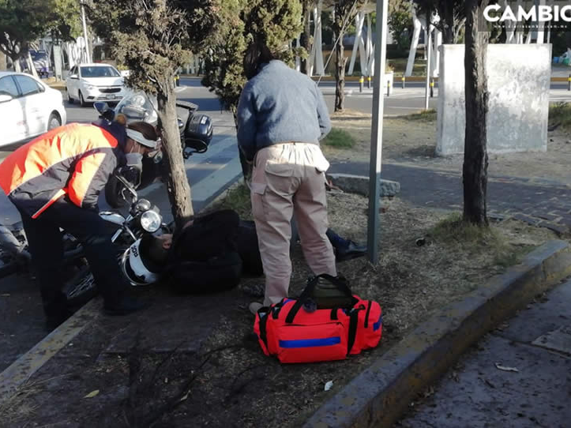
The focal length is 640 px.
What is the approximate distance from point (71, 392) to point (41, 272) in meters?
1.48

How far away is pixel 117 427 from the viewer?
116 inches

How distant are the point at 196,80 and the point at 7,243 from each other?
38.6 m

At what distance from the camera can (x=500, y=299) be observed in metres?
4.14

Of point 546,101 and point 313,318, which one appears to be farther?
point 546,101

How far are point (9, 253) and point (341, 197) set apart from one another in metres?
3.37

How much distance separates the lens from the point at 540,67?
10468mm

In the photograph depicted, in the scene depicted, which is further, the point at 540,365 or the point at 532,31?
the point at 532,31

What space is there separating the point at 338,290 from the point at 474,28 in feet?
8.86

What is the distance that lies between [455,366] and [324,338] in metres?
0.84

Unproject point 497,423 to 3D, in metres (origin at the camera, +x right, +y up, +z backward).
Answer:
(1.03, -1.02, -3.05)

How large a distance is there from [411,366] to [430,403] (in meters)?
0.22

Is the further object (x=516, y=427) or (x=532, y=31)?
(x=532, y=31)

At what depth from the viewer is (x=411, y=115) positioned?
16718 millimetres

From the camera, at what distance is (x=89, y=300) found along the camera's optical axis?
467cm

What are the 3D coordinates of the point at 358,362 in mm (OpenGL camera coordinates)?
(398, -802, -3431)

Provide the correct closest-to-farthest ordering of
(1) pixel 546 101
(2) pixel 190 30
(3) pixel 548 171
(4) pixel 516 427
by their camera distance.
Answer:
(4) pixel 516 427 → (2) pixel 190 30 → (3) pixel 548 171 → (1) pixel 546 101

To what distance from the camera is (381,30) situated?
4.42 meters

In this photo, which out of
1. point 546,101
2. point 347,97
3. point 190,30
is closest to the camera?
point 190,30

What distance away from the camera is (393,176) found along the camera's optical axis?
865cm

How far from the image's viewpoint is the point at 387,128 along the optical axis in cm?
1433

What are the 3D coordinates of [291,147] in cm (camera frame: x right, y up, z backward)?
(4, 40, -385)

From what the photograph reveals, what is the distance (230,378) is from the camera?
3325 millimetres
